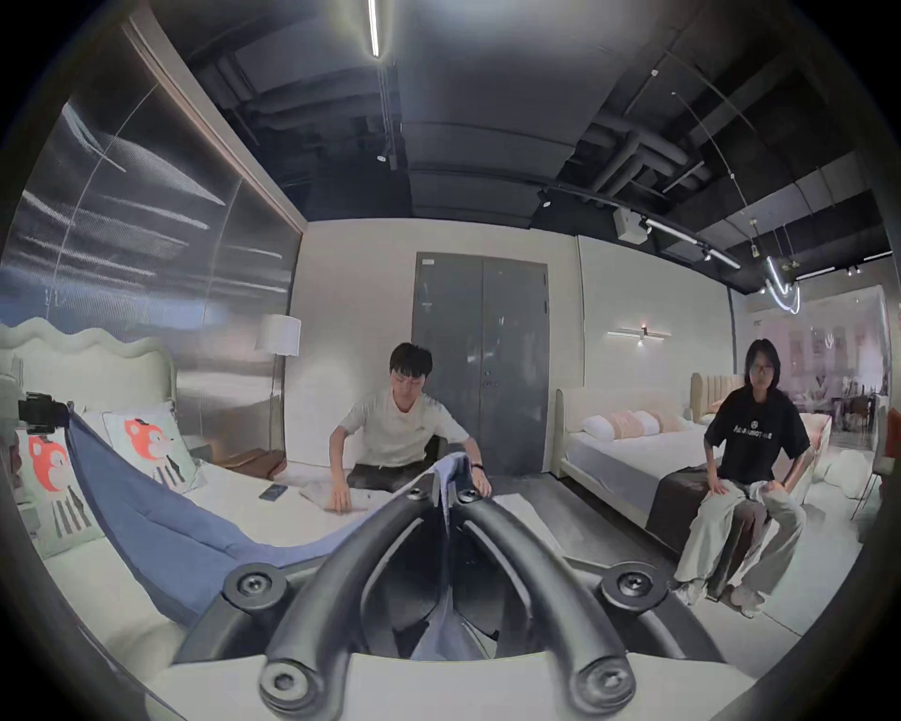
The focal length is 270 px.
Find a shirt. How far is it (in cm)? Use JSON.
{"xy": [395, 436], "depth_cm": 133.7}
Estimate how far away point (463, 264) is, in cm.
271.2
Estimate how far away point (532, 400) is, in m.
2.70
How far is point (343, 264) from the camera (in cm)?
262.3
